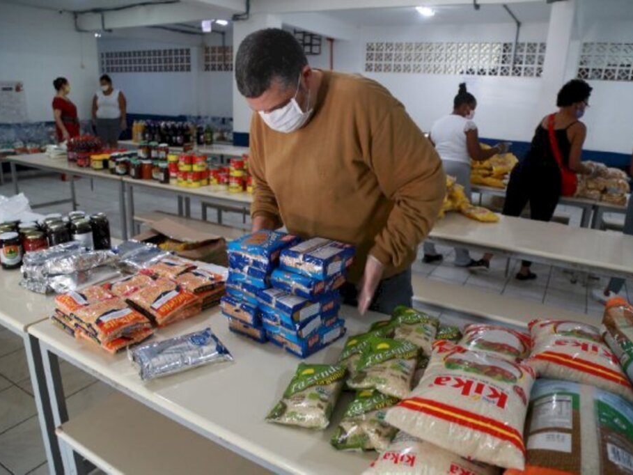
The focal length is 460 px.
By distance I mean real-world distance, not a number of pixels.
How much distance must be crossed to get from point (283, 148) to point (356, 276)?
509mm

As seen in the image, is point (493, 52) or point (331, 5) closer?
point (331, 5)

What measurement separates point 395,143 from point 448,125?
2838 mm

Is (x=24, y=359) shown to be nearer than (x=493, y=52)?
Yes

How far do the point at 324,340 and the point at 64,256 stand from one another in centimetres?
103

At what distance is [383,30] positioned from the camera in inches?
347

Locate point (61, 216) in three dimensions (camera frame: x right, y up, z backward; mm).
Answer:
(-1142, 95, -2025)

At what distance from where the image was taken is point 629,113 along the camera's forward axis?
7.17 metres

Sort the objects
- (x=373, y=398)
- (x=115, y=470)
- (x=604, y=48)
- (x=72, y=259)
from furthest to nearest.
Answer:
1. (x=604, y=48)
2. (x=72, y=259)
3. (x=115, y=470)
4. (x=373, y=398)

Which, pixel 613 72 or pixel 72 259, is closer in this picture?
pixel 72 259

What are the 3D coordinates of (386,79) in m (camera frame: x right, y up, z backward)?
(1.37, 3.12, -9.03)

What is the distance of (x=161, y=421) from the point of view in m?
1.50

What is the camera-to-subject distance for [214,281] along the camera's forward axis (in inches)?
62.0

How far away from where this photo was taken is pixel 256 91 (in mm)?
1251

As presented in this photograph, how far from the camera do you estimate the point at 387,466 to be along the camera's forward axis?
0.80 m

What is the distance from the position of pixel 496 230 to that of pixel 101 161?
140 inches

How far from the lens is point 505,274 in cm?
438

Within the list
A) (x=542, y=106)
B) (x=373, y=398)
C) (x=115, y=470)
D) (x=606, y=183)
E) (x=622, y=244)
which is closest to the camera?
(x=373, y=398)

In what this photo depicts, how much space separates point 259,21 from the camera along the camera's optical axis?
6.87m

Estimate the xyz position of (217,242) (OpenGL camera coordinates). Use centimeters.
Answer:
(-47, -2, -214)

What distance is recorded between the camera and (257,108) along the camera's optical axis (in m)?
1.35

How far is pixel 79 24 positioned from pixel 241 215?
18.2 ft

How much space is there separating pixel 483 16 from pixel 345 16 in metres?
2.28
